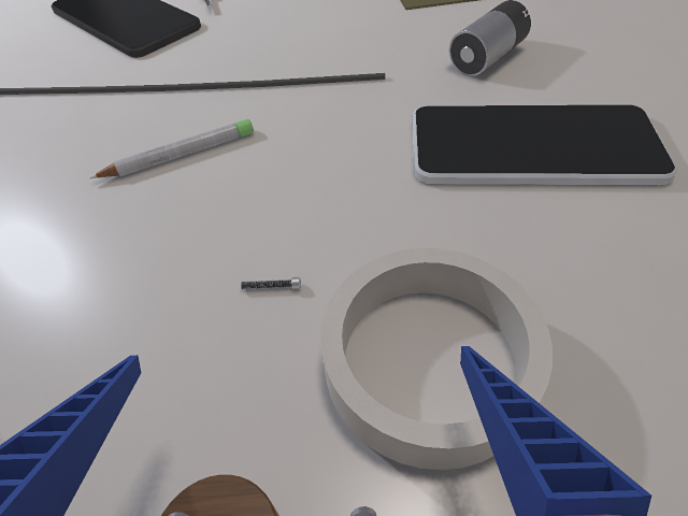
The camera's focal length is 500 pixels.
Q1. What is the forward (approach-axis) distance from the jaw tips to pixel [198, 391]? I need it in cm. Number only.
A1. 4.3

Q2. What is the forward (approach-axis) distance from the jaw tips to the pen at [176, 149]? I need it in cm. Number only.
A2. 18.2

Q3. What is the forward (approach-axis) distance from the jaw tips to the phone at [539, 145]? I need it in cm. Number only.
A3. 16.3

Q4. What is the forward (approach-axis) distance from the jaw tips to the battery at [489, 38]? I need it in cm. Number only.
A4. 23.6

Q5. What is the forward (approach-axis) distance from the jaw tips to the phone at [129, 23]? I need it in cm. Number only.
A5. 34.3

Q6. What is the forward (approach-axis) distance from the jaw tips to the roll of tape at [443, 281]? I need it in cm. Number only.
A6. 7.5

